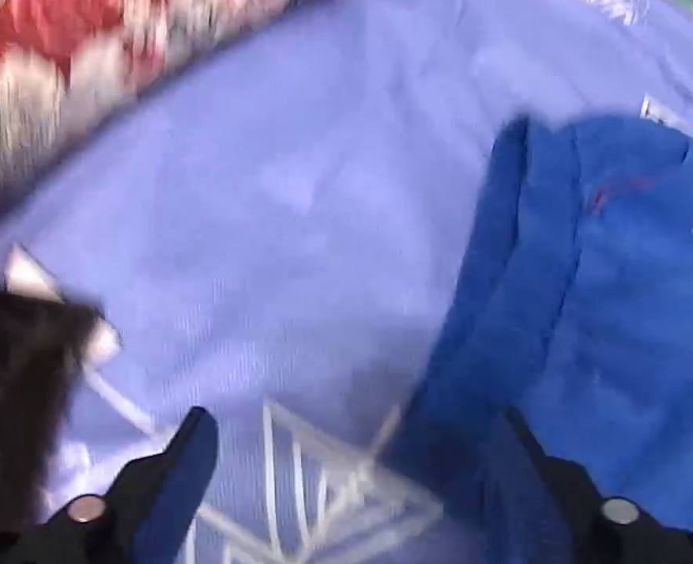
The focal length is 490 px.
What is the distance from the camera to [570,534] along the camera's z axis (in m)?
0.07

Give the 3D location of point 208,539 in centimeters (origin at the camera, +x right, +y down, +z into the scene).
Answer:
(-5.6, 10.3, 17.0)

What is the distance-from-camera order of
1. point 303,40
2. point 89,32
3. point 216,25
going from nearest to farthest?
point 89,32 < point 216,25 < point 303,40

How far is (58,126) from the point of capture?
0.23 metres

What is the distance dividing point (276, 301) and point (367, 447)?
0.266 ft

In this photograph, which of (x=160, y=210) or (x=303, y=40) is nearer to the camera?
(x=160, y=210)

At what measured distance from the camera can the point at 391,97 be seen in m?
0.31

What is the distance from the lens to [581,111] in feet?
1.06

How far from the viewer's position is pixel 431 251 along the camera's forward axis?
25.8 centimetres

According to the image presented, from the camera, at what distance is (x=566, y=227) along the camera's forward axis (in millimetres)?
232

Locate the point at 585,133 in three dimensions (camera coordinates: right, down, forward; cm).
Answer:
(15.9, -10.0, 28.7)

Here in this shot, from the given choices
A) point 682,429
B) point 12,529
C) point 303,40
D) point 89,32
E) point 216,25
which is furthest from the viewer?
point 303,40

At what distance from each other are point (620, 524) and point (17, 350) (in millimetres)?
238

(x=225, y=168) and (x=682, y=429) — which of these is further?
(x=225, y=168)

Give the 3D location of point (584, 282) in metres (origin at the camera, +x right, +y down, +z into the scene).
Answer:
(0.118, 0.000, 0.222)

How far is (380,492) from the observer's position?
19.5 centimetres

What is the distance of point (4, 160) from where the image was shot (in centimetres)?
21.0

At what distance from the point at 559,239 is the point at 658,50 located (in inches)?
13.11

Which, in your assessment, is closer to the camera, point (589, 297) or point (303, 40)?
point (589, 297)

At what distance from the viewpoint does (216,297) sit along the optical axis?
230 millimetres

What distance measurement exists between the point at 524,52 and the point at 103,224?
33.1 cm

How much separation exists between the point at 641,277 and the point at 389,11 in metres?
0.28

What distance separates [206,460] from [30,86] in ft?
0.72
